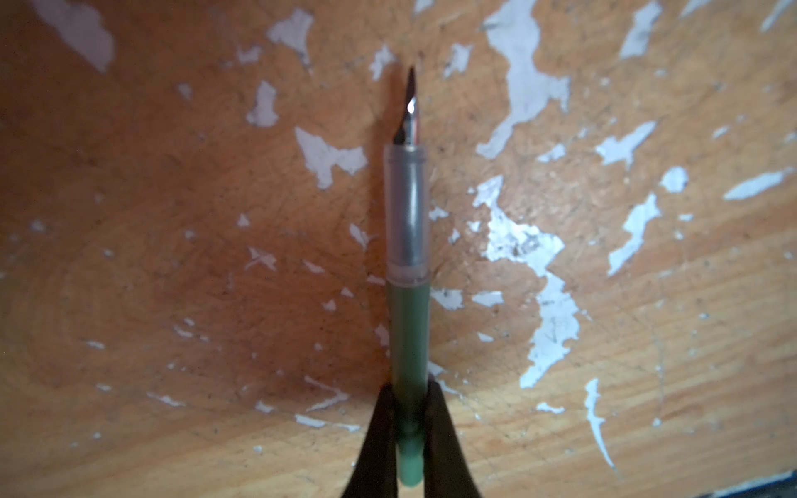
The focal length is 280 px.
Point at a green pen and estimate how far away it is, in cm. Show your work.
Pixel: (402, 308)
Opposite edges: (387, 277), (429, 276)
Apparent size = √((429 - 387)² + (277 - 276)²) = 42 px
Physical size ≈ 1.1 cm
Distance from the camera = focal length × physical size / apparent size = 280 × 1.1 / 42 = 7.3 cm
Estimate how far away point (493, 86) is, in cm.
6.2
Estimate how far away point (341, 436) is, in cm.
10.0
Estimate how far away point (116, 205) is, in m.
0.067
